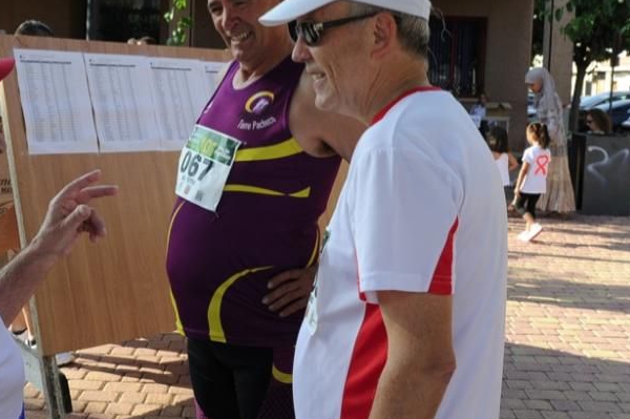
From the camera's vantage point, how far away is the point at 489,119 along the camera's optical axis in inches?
694

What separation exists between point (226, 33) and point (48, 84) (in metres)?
1.38

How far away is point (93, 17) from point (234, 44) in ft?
23.6

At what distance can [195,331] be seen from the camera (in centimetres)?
250

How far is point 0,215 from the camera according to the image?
3907 millimetres

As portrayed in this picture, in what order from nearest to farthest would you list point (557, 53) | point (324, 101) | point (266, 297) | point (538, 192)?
point (324, 101)
point (266, 297)
point (538, 192)
point (557, 53)

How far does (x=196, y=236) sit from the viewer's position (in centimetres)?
245

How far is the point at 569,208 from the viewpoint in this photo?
11.6m

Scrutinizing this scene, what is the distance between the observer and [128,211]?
12.9ft

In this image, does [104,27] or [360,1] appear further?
[104,27]

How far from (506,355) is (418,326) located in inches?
179

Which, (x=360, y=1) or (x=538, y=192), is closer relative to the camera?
(x=360, y=1)

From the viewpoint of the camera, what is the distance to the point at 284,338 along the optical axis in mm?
2443

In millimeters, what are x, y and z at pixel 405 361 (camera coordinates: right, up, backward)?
(150, -254, -1398)

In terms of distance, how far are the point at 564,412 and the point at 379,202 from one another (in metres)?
3.82

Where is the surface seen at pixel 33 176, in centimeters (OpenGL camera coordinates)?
(-122, 14, -344)

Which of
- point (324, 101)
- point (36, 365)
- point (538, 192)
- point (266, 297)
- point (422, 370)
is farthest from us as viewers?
point (538, 192)

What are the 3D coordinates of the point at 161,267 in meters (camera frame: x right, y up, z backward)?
(-0.77, -0.29, -4.05)

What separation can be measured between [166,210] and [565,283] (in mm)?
5004

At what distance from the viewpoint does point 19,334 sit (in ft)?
17.6

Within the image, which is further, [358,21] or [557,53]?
[557,53]

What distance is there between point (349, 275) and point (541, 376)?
13.7 ft

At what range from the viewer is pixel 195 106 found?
4.21 meters
